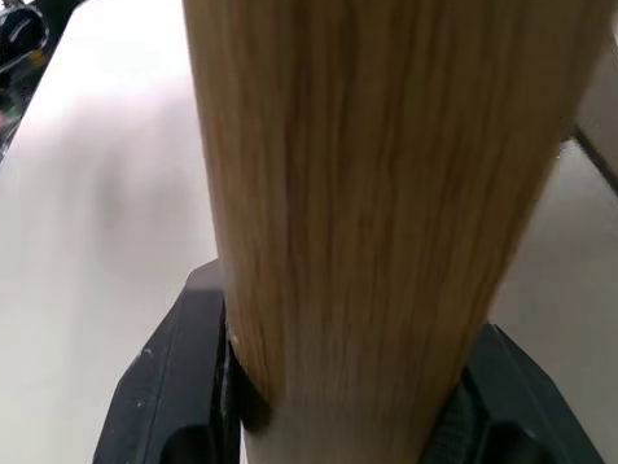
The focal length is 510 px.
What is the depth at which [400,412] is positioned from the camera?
66mm

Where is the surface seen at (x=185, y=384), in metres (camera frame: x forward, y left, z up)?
(0.059, 0.015, -0.018)

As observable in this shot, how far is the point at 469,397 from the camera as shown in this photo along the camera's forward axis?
63mm

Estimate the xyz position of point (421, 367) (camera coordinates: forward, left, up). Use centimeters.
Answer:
(6.1, -1.3, -1.6)

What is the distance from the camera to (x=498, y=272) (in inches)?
2.21

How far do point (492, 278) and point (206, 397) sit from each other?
0.034 metres

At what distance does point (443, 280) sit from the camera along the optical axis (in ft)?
0.179

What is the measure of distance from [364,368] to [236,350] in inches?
0.64

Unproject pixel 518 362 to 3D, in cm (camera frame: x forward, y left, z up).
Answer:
(6.7, -2.6, -1.6)

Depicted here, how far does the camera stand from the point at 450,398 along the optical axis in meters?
0.066

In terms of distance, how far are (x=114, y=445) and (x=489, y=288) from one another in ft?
0.148

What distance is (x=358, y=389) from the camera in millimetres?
63

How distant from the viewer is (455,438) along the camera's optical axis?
66mm

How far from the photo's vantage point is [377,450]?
71 mm

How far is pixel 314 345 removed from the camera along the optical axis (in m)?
0.059

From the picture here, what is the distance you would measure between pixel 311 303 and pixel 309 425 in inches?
0.85

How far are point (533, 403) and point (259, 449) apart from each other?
39 mm

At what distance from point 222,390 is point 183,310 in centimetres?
1.3
